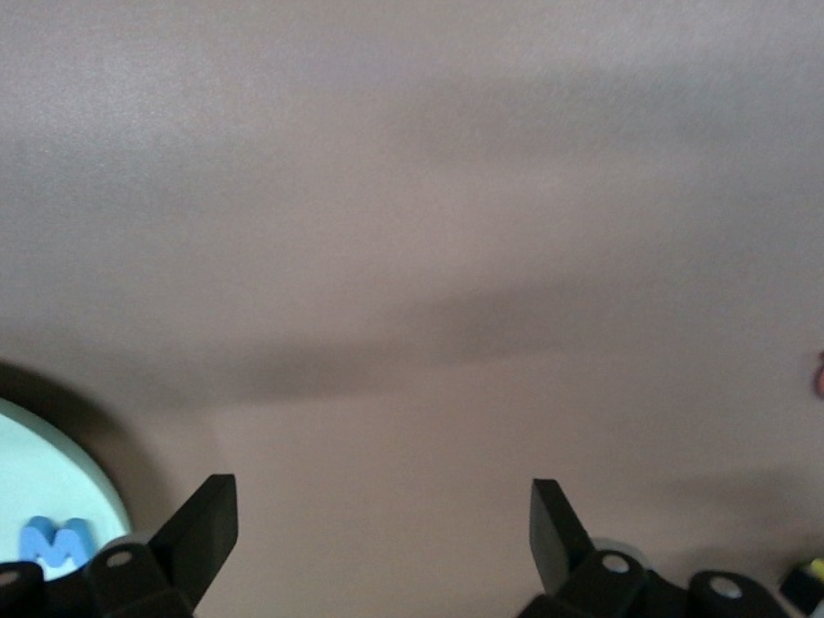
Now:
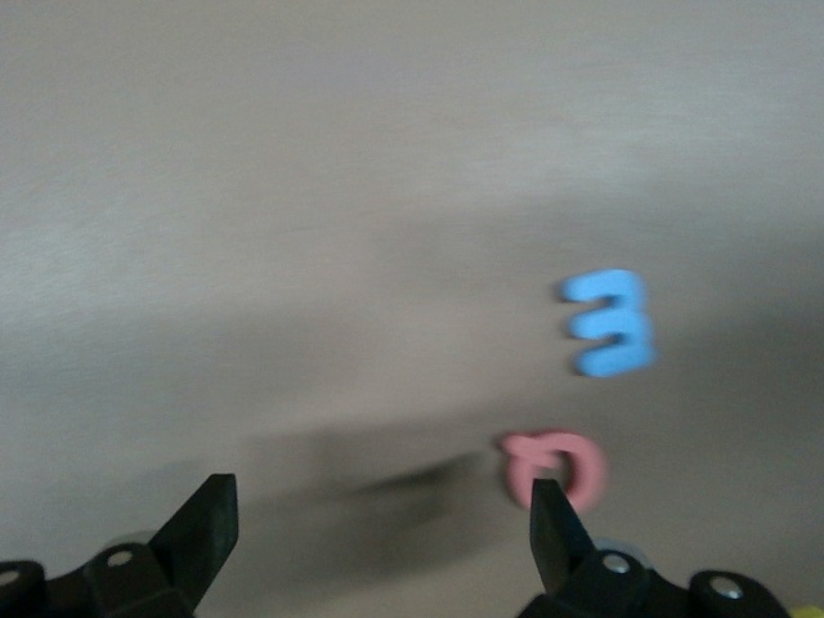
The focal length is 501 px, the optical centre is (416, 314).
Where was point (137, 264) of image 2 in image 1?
[639, 206]
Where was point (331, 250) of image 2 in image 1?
[766, 211]
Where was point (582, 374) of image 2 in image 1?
out of view
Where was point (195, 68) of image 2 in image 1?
[727, 66]
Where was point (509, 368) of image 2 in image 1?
out of view
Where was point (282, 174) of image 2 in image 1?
[756, 153]
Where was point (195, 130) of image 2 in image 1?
[710, 114]
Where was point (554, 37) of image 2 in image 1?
out of view
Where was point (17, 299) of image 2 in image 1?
[555, 221]
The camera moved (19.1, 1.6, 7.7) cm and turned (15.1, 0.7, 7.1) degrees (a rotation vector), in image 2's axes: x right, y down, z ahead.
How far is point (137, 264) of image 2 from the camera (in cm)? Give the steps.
Same point in image 1: (639, 206)
Lens distortion: small
Without the rotation = (639, 206) rotated by (-15.1, -0.7, -7.1) degrees = (619, 314)
Parallax in x = 619 - 137 = 482 px
Pixels from centre = 619 - 416 = 203 px
Depth = (focal length * move right - pixels from centre * move ahead) / parallax = (501 * 19.1 - 203 * 7.7) / 482 = (9569.1 - 1563.1) / 482 = 8006 / 482 = 16.6 cm
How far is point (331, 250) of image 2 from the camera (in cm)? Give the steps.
Same point in image 1: (766, 211)
Lens distortion: small
Without the rotation = (766, 211) rotated by (-15.1, -0.7, -7.1) degrees = (740, 304)
Parallax in x = 740 - 331 = 409 px
Pixels from centre = 740 - 416 = 324 px
Depth = (focal length * move right - pixels from centre * move ahead) / parallax = (501 * 19.1 - 324 * 7.7) / 409 = (9569.1 - 2494.8) / 409 = 7074.3 / 409 = 17.3 cm
